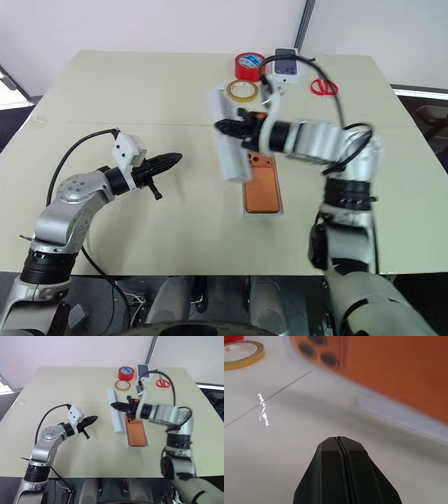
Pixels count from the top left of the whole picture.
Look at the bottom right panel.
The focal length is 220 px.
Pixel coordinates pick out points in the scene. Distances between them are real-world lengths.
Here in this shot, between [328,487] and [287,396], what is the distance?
0.764 feet

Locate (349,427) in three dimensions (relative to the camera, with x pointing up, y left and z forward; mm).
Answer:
(-8, -14, 234)

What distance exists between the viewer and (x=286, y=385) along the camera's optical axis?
302 mm

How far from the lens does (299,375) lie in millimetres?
322

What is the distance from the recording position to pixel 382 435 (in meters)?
0.225

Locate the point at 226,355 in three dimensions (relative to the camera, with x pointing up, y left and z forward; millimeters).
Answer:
(120, 202, 389)

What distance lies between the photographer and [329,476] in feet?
0.219

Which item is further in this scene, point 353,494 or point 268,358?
point 268,358

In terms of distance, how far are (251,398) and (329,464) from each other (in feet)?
0.785

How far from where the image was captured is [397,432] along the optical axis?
228 millimetres

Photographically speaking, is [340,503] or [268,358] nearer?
[340,503]

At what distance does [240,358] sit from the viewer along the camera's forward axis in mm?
380

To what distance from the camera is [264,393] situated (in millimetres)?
290

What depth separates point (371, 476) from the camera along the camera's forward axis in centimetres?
6.9

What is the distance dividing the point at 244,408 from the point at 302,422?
81mm

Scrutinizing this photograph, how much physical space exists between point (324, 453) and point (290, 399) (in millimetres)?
209
